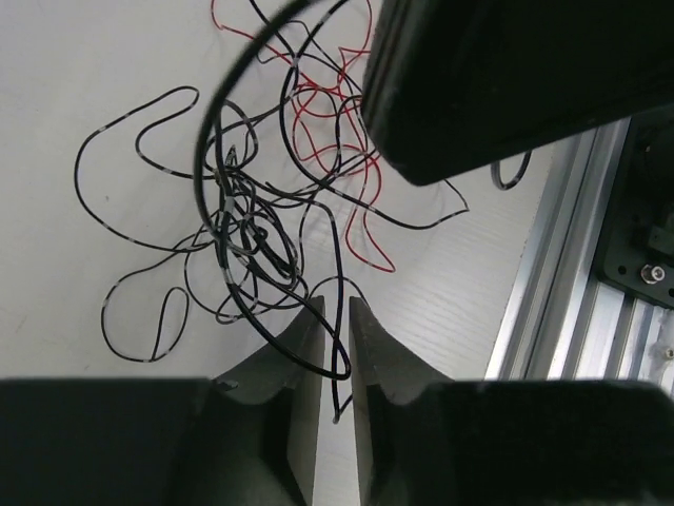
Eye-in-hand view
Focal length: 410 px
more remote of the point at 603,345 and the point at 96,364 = The point at 603,345
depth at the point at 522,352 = 26.0 cm
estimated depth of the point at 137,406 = 3.2 cm
